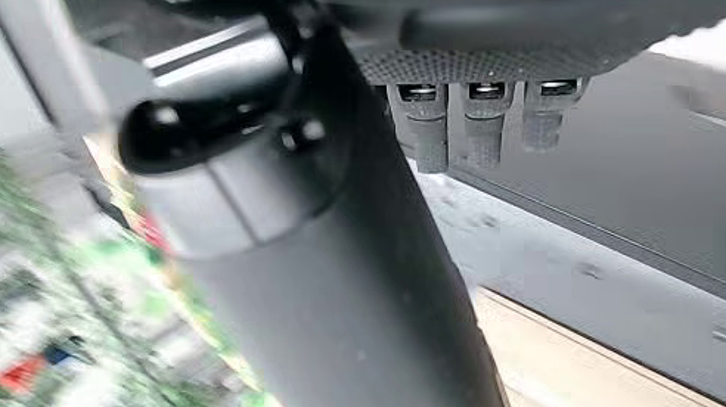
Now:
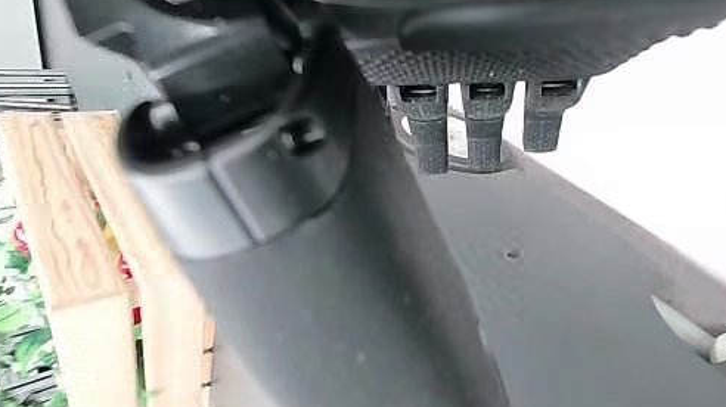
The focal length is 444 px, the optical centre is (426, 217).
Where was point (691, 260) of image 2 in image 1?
[693, 52]
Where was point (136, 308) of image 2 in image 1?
hidden
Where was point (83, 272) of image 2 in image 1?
hidden
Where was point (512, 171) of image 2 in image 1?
hidden
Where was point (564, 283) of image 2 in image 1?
[590, 102]
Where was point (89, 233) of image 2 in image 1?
hidden
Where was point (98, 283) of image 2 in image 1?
hidden
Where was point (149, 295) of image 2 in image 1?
hidden
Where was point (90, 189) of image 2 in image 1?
hidden
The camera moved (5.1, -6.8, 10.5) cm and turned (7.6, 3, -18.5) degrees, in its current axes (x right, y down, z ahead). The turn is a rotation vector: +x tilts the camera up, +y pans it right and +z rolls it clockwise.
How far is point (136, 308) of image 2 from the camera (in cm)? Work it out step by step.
Same point in image 1: hidden, so can't triangulate
Estimated depth: about 43.6 cm
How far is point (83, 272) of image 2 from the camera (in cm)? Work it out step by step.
Same point in image 1: hidden, so can't triangulate
Estimated depth: about 45.3 cm
